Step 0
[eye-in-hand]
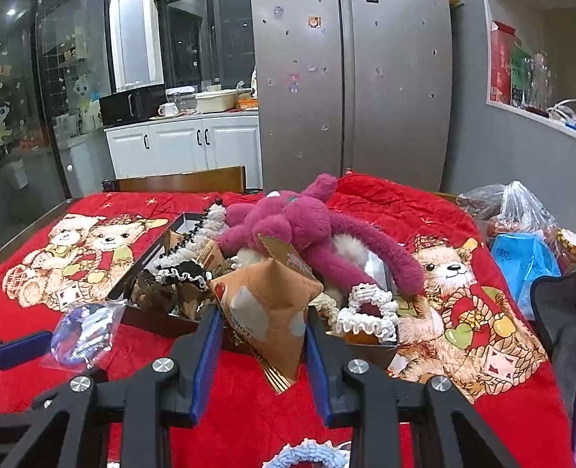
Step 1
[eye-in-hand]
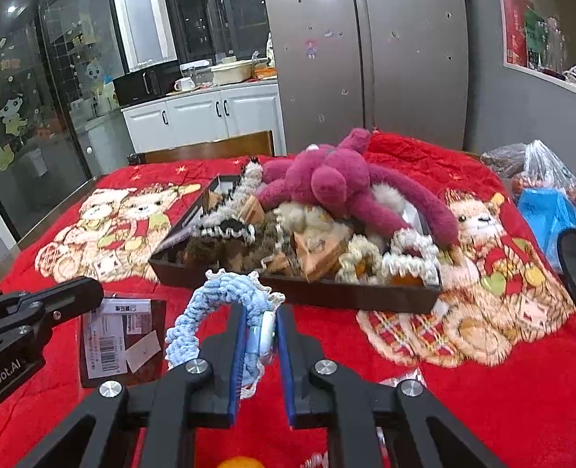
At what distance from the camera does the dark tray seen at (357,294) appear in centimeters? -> 24.9
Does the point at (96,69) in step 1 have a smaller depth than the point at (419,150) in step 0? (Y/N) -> N
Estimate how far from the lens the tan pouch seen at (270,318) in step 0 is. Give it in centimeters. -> 9.6
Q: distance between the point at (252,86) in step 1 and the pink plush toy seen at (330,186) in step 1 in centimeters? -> 160.9
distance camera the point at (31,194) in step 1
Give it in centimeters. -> 124.7
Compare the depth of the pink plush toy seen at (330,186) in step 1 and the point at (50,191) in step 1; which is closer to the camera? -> pink plush toy seen at (330,186) in step 1
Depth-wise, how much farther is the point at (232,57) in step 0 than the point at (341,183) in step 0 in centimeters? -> 125.7
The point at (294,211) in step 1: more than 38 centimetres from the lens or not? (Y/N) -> N
